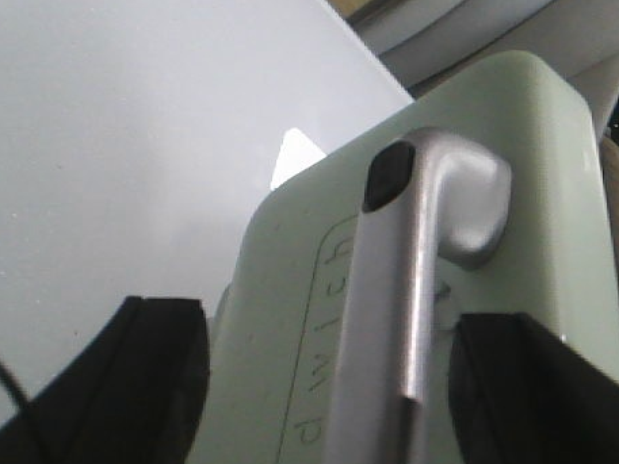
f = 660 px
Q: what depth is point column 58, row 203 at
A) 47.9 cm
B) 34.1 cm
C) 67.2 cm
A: B) 34.1 cm
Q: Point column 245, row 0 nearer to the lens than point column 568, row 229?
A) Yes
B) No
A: B) No
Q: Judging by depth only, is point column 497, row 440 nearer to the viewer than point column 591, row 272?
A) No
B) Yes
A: B) Yes
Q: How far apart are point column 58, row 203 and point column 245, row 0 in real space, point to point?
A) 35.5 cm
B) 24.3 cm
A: B) 24.3 cm
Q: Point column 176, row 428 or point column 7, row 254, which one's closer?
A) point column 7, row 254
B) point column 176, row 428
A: B) point column 176, row 428
